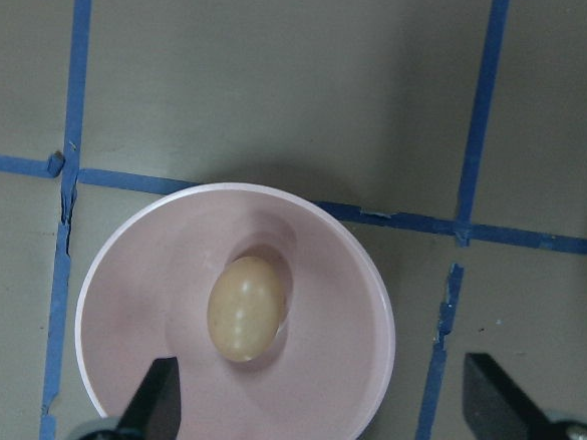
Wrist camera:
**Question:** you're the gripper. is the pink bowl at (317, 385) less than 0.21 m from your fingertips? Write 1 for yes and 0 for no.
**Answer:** 1

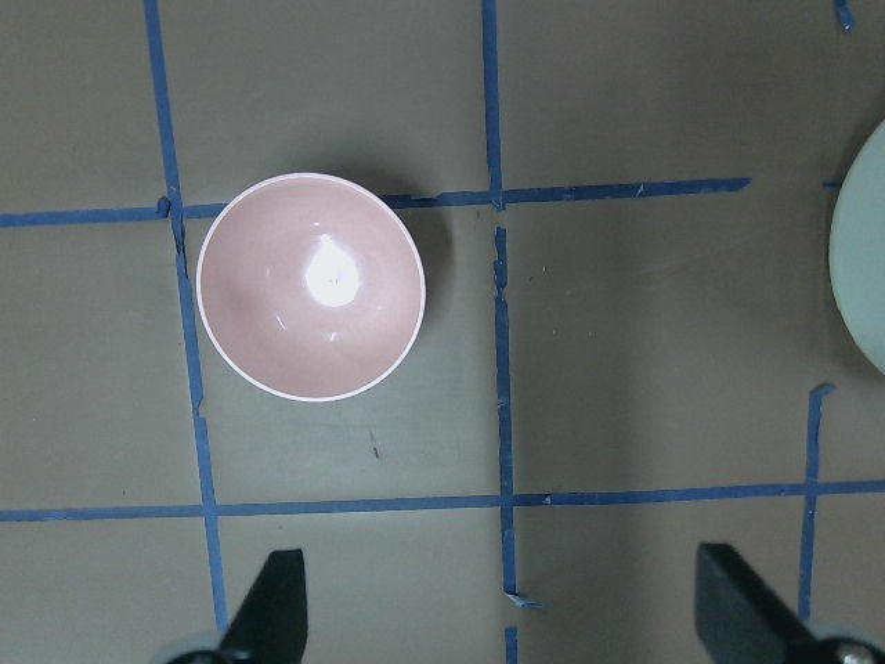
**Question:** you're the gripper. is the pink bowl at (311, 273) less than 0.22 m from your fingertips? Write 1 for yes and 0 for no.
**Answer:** 0

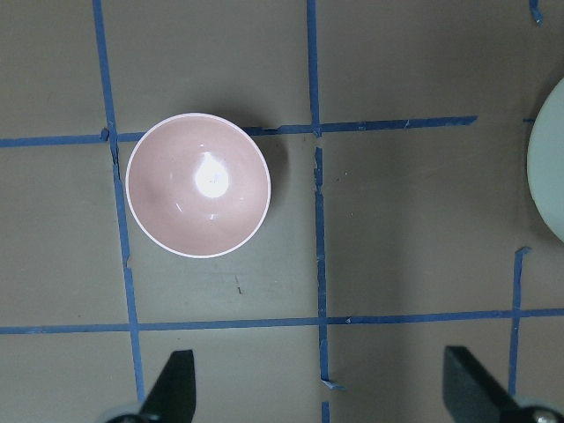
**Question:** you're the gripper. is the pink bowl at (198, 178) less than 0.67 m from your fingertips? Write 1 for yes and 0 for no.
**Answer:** 1

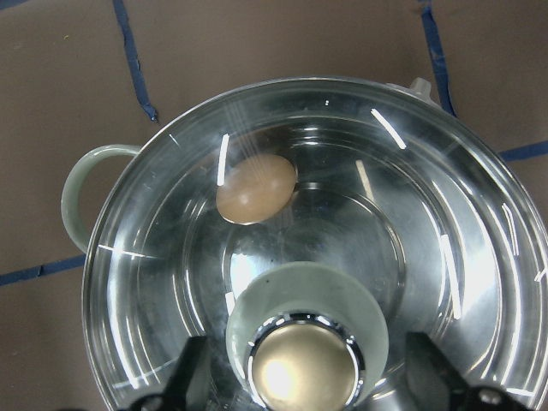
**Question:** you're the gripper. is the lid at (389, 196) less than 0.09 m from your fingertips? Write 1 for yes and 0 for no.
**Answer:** 0

